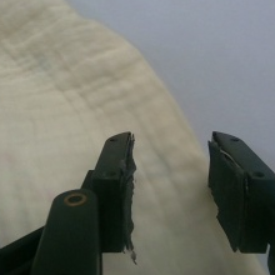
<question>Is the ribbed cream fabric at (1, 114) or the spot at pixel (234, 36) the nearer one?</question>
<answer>ribbed cream fabric at (1, 114)</answer>
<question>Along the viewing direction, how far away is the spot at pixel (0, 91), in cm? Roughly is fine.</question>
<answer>14</answer>
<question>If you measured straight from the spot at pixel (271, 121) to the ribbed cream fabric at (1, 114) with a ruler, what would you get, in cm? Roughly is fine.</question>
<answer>13</answer>
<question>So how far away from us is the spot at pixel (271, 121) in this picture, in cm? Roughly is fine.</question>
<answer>13</answer>
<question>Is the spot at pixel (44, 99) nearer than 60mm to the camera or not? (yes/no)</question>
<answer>no</answer>
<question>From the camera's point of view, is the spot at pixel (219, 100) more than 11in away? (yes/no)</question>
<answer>no</answer>
